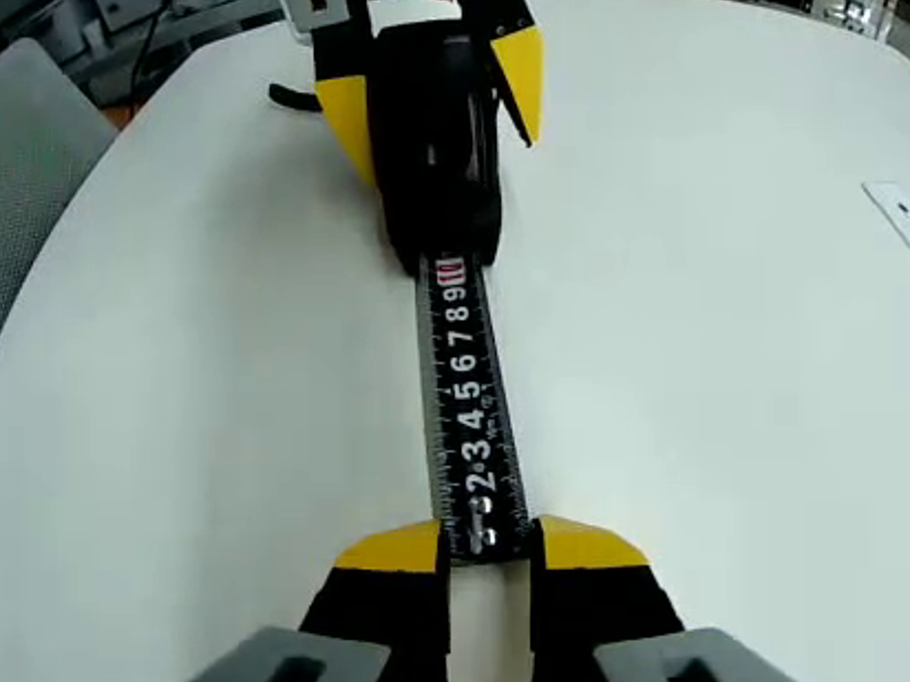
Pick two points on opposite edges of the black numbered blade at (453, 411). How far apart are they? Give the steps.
Physical span ≈ 2.3 cm
Edges: (426, 417), (504, 402)
Span in the image = √((504 − 426)² + (417 − 402)²) = 79 px
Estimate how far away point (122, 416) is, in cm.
14.6
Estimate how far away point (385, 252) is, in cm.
19.7
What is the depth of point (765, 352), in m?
0.161
